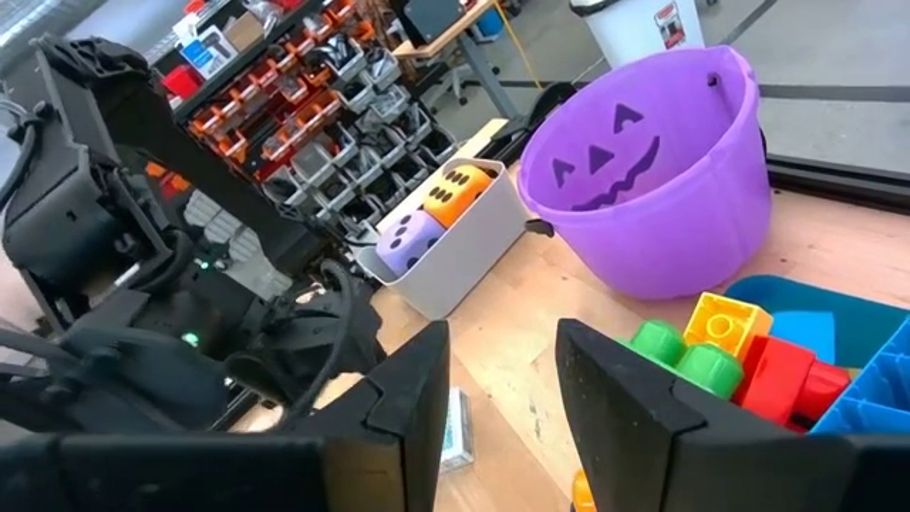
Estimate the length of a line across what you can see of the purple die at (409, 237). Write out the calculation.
Physical span ≈ 7.5 cm
Edge pixels: (385, 261), (431, 216)
Span in the image = √((431 − 385)² + (261 − 216)²) = 64 px
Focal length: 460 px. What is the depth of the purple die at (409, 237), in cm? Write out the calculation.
Distance = focal length × physical span / span in the image = 460 × 7.5 / 64 = 53.9 cm
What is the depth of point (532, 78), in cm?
321.6
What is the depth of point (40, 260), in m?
0.24
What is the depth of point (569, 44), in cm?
328.8
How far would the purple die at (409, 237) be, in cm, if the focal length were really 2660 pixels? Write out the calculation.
Distance = focal length × physical span / span in the image = 2660 × 7.5 / 64 = 311.7 cm
